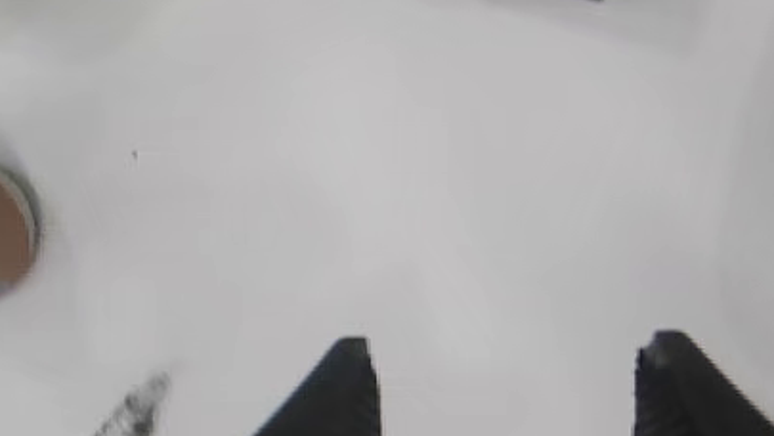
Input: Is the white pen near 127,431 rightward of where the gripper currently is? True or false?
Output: false
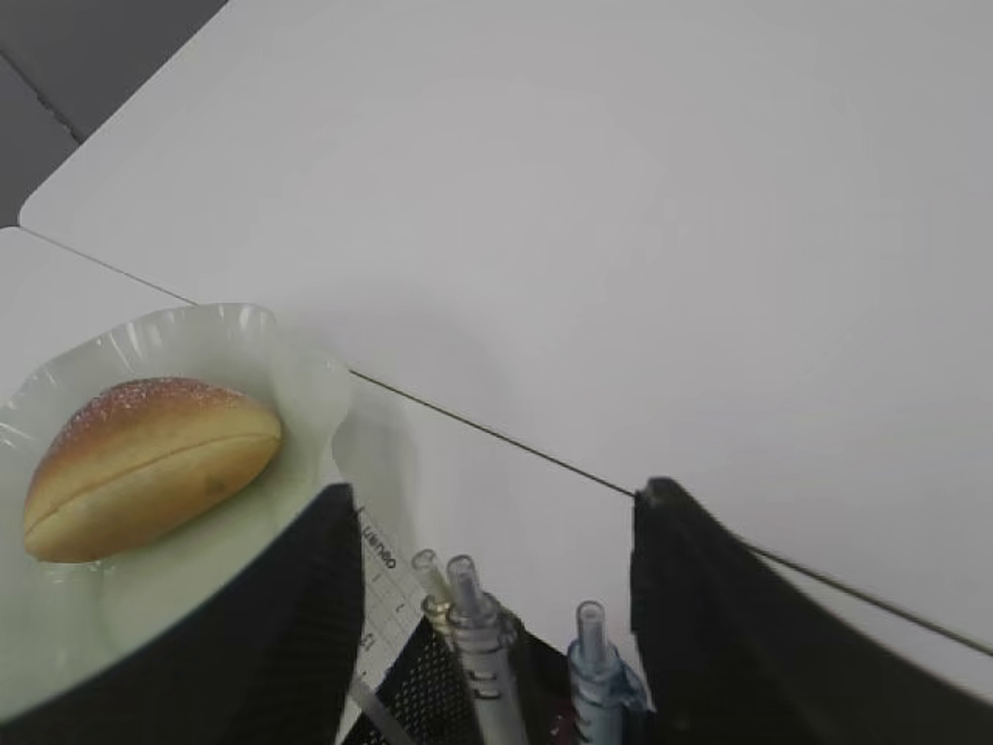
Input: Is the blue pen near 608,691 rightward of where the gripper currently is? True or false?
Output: true
